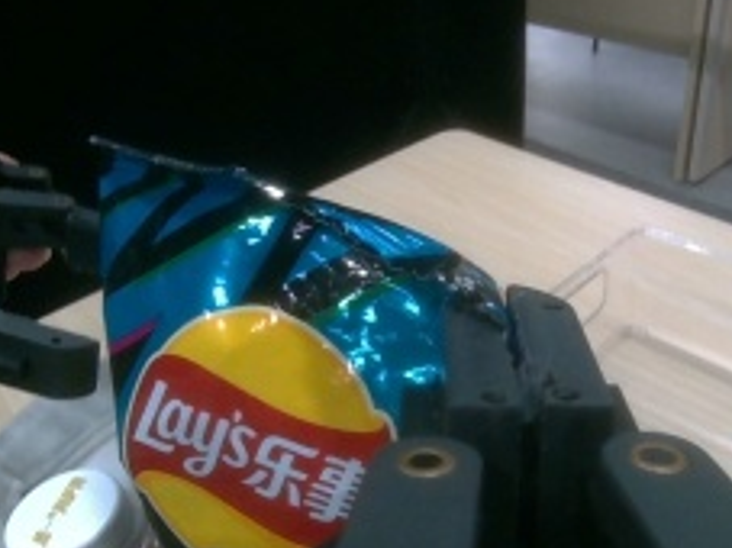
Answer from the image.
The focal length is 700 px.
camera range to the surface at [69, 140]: 49.4 in.
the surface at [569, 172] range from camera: 25.1 in.
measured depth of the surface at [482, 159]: 26.9 in.
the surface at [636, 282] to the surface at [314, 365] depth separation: 15.1 in.
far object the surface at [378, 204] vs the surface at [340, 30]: The surface at [340, 30].
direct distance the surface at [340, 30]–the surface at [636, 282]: 44.4 in.
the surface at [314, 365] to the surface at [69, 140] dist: 50.0 in.
